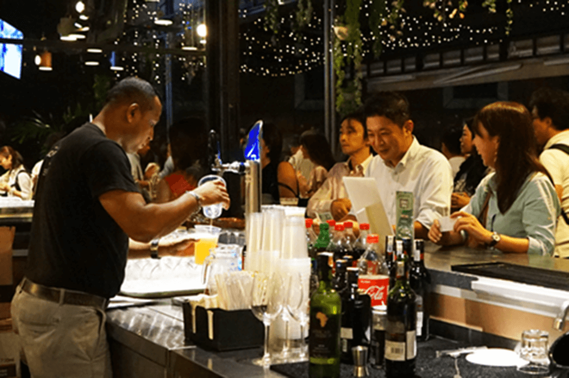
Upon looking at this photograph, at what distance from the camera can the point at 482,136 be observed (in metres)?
3.23

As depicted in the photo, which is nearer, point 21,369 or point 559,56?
point 21,369

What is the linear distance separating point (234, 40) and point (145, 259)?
8.40 ft

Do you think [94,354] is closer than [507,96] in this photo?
Yes

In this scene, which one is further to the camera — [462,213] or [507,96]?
[507,96]

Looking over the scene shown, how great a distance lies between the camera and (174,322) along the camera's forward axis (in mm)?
2549

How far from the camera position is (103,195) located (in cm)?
254

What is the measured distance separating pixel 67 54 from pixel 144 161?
1.13 meters

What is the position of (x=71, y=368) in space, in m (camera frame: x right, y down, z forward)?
(-0.80, 0.67, 2.64)

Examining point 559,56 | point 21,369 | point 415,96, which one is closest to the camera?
point 21,369

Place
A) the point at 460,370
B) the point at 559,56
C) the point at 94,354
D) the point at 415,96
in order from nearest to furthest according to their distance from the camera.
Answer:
the point at 460,370
the point at 94,354
the point at 559,56
the point at 415,96

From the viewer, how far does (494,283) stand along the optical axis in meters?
2.16

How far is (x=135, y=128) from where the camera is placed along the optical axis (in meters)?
2.87

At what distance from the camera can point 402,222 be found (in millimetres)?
2326

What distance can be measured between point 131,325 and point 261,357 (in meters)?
0.68

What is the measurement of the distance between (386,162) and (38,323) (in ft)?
6.80

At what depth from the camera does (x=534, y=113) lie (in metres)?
4.32

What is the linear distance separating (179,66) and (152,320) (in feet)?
11.6

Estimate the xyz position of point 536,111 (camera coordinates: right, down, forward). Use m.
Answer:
(1.54, -0.47, 4.29)

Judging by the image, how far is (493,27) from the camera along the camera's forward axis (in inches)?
360

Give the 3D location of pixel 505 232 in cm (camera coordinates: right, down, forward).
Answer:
(99, 19, 317)

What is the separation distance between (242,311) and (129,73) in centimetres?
400

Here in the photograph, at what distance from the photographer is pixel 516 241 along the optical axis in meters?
2.97
